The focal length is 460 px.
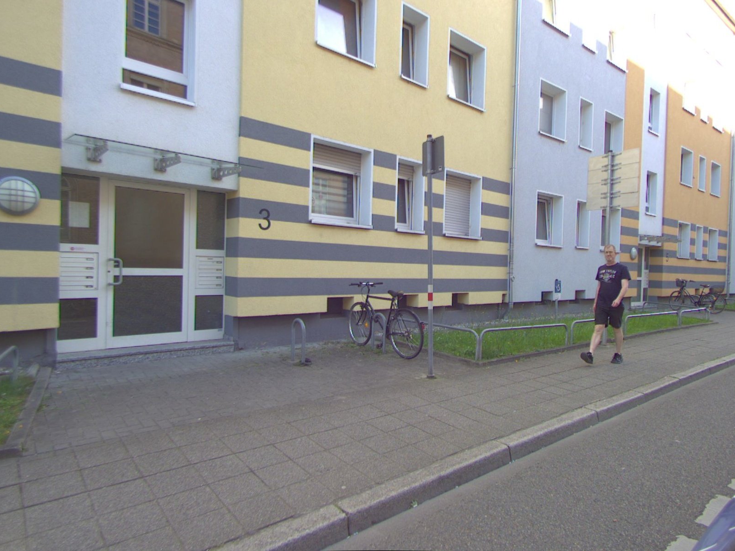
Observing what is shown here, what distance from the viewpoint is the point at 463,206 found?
10.1 meters

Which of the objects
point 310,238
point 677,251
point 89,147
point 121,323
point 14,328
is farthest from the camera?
point 677,251

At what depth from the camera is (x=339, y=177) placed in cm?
824

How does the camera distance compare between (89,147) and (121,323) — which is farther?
(121,323)

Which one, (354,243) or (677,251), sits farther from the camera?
(677,251)

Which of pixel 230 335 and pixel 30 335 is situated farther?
pixel 230 335

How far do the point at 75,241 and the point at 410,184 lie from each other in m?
5.79

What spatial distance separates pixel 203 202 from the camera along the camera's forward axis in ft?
22.1

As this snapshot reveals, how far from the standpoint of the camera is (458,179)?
1002cm

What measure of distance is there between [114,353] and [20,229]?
1.67 metres

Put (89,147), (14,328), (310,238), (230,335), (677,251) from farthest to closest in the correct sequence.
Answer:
(677,251) → (310,238) → (230,335) → (89,147) → (14,328)

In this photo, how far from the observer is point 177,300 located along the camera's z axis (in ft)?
21.2

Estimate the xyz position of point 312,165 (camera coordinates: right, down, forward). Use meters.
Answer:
(-0.88, -1.69, 7.29)

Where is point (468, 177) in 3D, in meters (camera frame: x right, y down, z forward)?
(2.29, -2.14, 10.24)

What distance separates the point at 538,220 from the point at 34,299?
33.9 feet

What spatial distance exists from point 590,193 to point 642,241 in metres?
8.88

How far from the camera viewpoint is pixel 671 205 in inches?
642

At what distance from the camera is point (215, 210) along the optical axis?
6787mm

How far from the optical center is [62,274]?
5.65 meters

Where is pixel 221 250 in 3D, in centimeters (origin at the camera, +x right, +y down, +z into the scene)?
(-217, -36, 687)

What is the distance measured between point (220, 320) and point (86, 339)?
171cm

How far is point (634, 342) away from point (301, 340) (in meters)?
6.23

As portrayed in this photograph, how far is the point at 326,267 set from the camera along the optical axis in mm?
7556
